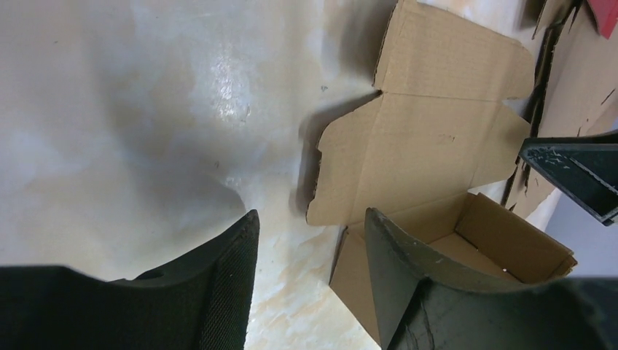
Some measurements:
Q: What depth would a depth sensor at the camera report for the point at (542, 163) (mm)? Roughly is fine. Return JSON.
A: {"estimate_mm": 277}
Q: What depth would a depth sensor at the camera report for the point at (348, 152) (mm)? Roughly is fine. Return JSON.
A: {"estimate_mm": 182}
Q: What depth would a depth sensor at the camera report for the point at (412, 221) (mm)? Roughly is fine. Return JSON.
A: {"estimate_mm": 267}
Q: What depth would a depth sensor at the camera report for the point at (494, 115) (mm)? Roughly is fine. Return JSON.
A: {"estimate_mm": 285}
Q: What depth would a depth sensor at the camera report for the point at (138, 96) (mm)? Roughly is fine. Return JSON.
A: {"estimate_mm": 109}
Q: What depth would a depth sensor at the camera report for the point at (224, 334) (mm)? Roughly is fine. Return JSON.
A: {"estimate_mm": 90}
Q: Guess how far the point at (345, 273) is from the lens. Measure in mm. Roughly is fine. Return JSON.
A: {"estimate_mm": 216}
